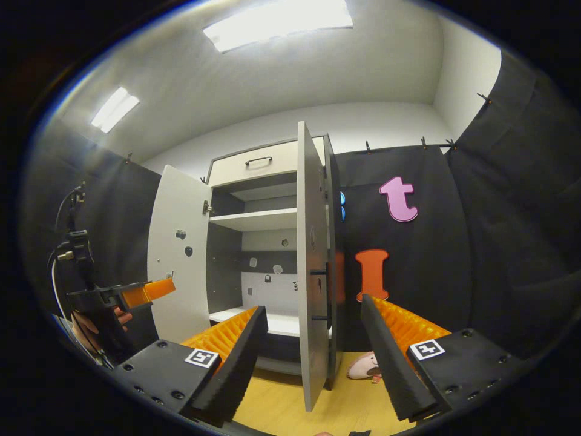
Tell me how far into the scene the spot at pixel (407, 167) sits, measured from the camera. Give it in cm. 82.1 centimeters
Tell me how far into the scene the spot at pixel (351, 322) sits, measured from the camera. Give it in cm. 67.9 centimeters
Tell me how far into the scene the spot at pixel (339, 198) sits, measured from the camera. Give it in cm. 68.7 centimeters
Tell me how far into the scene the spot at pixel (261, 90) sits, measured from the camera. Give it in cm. 166.8 centimeters
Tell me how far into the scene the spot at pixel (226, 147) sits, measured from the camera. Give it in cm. 207.0 centimeters
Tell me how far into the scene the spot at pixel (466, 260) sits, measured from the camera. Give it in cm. 58.0 centimeters
